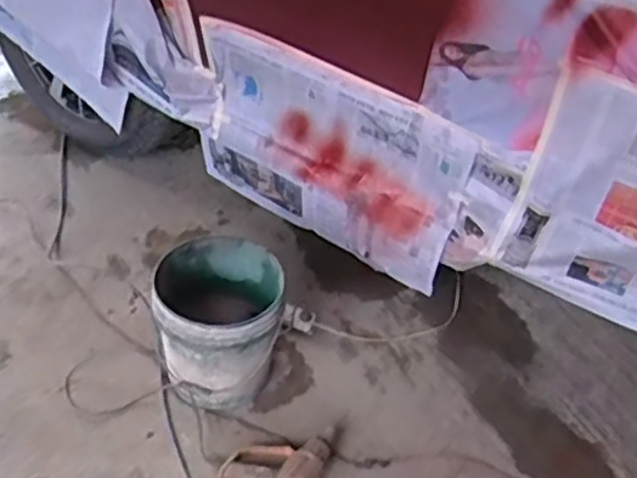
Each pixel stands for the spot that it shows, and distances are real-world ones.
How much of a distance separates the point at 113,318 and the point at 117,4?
2.858 ft

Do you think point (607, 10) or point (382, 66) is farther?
point (382, 66)

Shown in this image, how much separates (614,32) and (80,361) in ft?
4.84

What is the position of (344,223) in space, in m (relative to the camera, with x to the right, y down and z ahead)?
(0.076, -0.045, 2.095)

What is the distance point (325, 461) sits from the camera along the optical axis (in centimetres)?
166.3

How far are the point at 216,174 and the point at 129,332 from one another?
0.60 m

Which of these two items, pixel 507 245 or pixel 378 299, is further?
pixel 378 299

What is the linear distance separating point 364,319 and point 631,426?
785mm

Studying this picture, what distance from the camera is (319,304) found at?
6.804 ft

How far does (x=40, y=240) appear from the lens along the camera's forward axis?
222.4 cm

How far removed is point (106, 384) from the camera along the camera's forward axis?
1.85 meters

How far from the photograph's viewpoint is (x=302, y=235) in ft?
7.40

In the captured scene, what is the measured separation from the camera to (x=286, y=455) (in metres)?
1.70

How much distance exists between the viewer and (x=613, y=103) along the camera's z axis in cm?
149.5

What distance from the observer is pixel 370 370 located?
197.4cm

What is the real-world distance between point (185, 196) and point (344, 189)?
69.4cm

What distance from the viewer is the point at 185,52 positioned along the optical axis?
205.0 cm

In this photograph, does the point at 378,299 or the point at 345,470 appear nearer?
the point at 345,470

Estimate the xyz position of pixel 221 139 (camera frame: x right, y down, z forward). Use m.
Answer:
(-0.287, -0.296, 2.167)

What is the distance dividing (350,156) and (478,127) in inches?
15.51

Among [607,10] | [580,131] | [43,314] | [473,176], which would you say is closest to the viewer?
[607,10]

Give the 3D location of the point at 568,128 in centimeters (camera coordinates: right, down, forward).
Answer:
(53.8, -23.8, 156.4)

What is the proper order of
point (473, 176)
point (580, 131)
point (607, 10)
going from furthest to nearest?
point (473, 176) > point (580, 131) > point (607, 10)
